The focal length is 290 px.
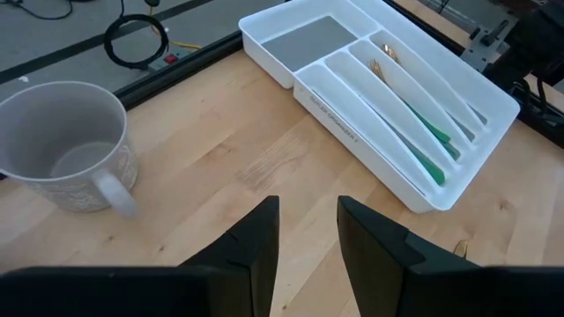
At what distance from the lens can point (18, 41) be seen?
55.45 inches

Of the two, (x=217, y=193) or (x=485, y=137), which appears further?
(x=485, y=137)

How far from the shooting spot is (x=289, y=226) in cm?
33.3

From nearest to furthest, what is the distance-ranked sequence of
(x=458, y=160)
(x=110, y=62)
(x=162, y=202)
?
(x=162, y=202) < (x=458, y=160) < (x=110, y=62)

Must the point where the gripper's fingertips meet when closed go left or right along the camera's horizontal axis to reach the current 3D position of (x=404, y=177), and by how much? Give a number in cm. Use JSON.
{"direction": "right", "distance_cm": 13.7}

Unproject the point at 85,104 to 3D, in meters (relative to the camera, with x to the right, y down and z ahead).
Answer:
(-0.193, -0.056, 0.275)

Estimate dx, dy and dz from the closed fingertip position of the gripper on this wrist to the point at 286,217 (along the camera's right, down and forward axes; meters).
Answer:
(-0.007, 0.048, 0.228)

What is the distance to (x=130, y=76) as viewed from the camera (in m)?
1.442

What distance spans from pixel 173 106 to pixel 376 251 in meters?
0.362

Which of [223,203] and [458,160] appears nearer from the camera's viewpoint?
[223,203]

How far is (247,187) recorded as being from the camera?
345 mm

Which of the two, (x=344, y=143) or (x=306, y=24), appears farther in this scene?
(x=306, y=24)

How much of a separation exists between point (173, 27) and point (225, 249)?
1.924 m

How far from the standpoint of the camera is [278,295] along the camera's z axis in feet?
0.963

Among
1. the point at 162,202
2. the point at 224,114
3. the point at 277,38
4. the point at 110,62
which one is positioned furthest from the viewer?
the point at 110,62

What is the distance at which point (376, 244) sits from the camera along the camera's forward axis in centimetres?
7.5

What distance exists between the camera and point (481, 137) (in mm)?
452

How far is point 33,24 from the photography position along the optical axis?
1483 millimetres

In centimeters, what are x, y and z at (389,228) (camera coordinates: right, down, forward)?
(2.8, 1.8, 7.6)

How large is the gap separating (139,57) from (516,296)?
1670mm

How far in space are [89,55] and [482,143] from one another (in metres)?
1.739

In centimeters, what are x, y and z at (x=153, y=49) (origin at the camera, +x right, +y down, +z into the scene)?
(-67.4, -57.7, 146.3)

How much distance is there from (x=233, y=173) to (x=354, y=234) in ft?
0.896

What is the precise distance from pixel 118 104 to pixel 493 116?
1.803 ft

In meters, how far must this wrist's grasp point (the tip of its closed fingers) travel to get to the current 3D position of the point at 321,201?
0.253

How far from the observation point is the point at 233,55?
1.475 ft

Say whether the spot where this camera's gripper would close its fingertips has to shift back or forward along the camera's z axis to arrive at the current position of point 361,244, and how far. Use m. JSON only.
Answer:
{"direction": "back", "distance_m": 0.024}
